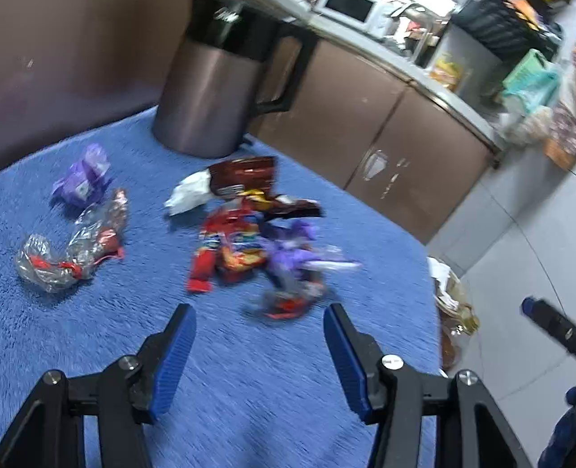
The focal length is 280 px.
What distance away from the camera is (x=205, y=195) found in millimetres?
269

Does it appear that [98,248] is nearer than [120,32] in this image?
Yes

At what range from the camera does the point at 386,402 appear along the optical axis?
63 millimetres

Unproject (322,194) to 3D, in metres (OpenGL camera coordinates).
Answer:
(0.058, 0.065, -0.456)

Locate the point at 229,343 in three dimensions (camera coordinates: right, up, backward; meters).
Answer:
(-0.045, -0.088, -0.203)

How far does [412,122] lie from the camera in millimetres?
909

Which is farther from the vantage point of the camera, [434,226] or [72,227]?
[434,226]

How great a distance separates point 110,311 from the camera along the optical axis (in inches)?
6.75

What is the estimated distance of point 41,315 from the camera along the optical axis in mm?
135

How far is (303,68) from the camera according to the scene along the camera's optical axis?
357 millimetres

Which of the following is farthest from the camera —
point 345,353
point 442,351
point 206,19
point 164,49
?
point 442,351

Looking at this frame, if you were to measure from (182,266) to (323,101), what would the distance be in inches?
37.63

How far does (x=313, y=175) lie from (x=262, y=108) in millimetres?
160

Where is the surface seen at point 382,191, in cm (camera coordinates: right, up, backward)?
(39.8, 17.7, -109.4)

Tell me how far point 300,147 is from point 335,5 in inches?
36.37

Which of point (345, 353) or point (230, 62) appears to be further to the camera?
point (230, 62)

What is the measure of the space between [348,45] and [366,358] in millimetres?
1078

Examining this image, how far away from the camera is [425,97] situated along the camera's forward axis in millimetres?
843

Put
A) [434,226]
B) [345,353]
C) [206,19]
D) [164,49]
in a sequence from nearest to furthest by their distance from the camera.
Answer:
[345,353]
[206,19]
[164,49]
[434,226]

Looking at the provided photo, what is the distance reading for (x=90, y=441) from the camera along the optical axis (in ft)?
0.327

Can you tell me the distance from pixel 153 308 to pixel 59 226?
0.128 meters

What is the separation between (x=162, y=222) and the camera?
0.852ft

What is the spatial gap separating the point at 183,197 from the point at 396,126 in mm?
940
